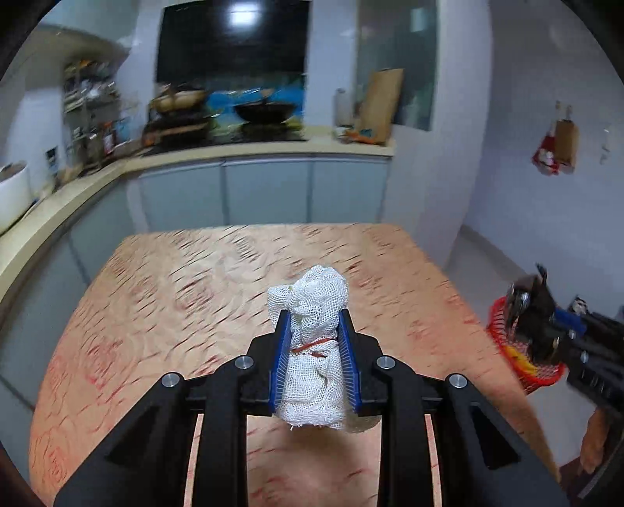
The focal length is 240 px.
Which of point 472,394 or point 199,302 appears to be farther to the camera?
point 199,302

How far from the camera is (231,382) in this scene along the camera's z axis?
0.217 ft

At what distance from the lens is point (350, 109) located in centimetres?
124.0

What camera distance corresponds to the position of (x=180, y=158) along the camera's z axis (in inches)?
30.32

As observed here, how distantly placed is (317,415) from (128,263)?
454 millimetres

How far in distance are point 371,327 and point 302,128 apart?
1.35m

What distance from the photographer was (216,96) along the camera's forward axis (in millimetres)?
1070

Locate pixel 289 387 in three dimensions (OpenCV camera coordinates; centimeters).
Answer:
(-0.9, 5.4, 9.2)

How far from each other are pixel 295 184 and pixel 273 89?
2.382 feet

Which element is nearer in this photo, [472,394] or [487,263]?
[472,394]

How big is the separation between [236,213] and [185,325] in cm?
76.7

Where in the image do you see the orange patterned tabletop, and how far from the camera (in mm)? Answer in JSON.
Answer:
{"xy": [175, 296], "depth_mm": 313}

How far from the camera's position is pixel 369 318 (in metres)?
0.31

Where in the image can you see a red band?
(317, 342)

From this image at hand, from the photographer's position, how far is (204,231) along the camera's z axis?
0.47m

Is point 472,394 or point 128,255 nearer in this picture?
point 472,394

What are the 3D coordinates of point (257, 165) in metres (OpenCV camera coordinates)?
(-0.215, -0.369, 0.883)

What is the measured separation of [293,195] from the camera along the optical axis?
99.8cm

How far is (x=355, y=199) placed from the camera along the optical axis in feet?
3.59
